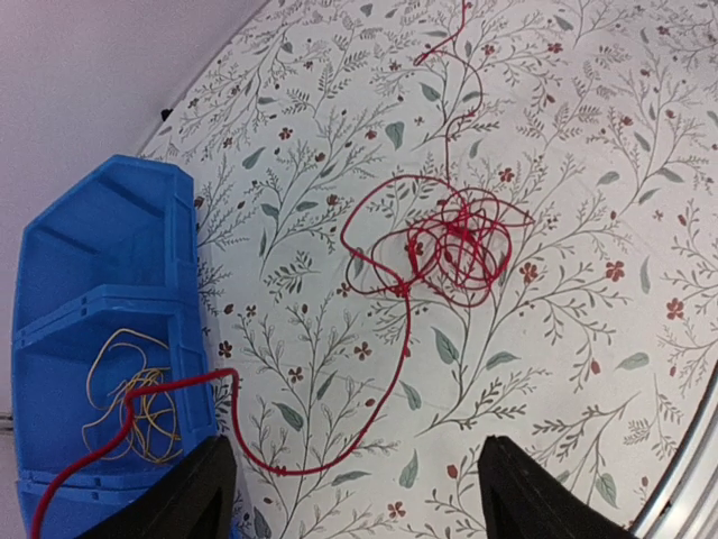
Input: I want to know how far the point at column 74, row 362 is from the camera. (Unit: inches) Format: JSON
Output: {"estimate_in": 14.4}
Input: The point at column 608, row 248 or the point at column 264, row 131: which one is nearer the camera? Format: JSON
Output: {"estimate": "point at column 608, row 248"}
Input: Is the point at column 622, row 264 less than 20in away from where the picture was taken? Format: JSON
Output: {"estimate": true}
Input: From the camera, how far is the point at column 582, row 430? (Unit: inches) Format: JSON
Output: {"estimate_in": 9.1}
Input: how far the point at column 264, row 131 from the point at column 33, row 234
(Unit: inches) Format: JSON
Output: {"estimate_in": 12.8}
